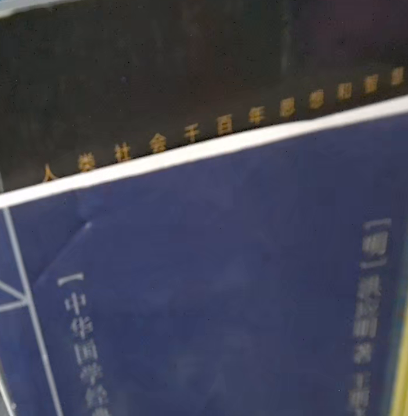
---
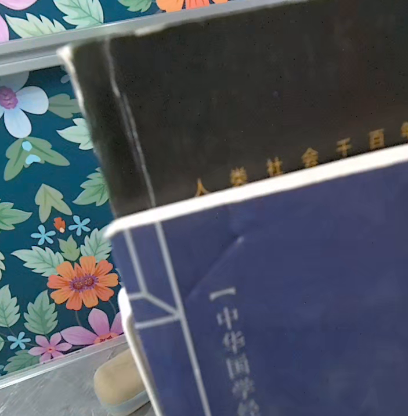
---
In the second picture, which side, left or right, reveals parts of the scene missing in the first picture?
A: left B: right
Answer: A
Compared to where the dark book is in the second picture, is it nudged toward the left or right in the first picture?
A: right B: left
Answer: B
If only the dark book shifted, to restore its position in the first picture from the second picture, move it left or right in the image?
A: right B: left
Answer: B
